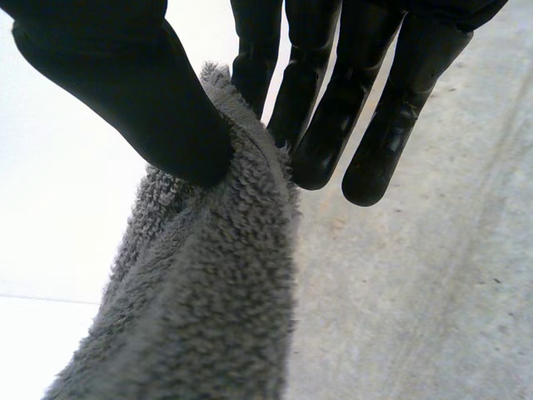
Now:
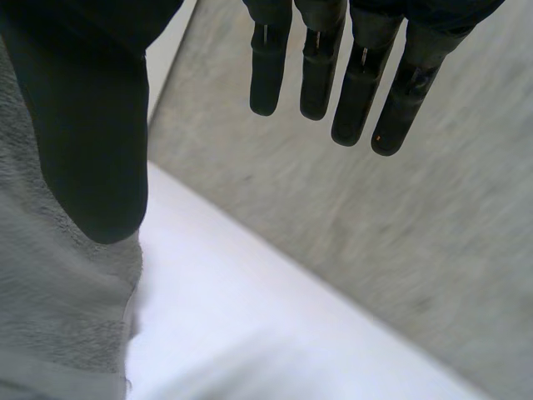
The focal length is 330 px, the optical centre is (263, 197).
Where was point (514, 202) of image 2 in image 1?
out of view
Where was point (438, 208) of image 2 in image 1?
out of view
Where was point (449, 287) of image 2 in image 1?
out of view
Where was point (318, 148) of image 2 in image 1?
[367, 332]
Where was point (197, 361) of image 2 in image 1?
out of view
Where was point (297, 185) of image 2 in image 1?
[347, 368]
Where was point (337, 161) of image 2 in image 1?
[387, 348]
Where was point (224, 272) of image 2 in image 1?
out of view
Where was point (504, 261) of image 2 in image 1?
out of view
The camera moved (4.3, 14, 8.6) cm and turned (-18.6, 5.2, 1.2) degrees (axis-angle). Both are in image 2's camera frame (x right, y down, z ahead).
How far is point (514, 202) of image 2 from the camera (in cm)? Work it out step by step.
Same point in image 1: out of view, so can't triangulate
Estimated depth: about 49.3 cm
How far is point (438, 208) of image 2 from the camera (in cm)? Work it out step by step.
Same point in image 1: out of view, so can't triangulate
Estimated depth: about 54.4 cm
